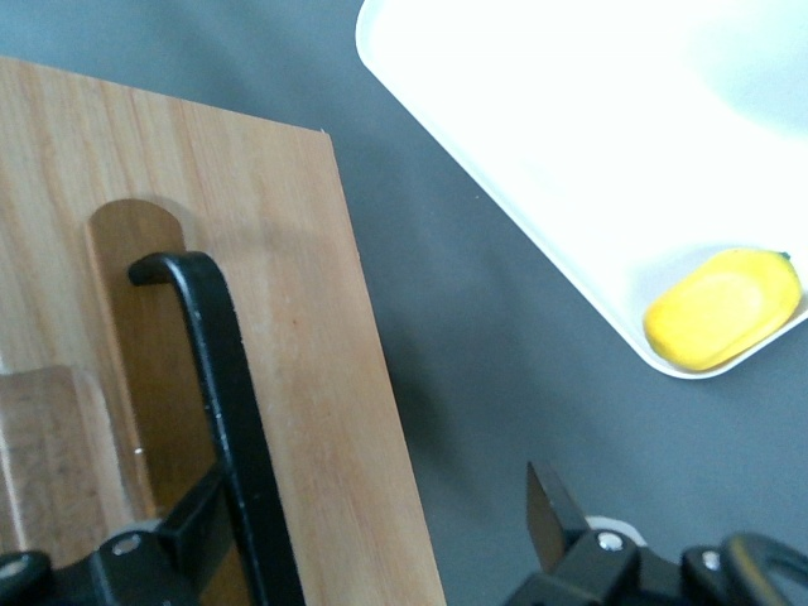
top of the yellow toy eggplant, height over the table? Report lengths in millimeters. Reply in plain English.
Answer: The top of the yellow toy eggplant is 39 mm above the table.
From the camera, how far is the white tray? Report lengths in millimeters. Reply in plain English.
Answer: From the look of it, the white tray is 306 mm from the camera.
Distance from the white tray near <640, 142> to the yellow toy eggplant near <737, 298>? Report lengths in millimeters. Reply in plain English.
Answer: Straight-line distance, the yellow toy eggplant near <737, 298> to the white tray near <640, 142>: 115 mm.
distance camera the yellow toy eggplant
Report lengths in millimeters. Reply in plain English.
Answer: The z-distance from the camera to the yellow toy eggplant is 257 mm.
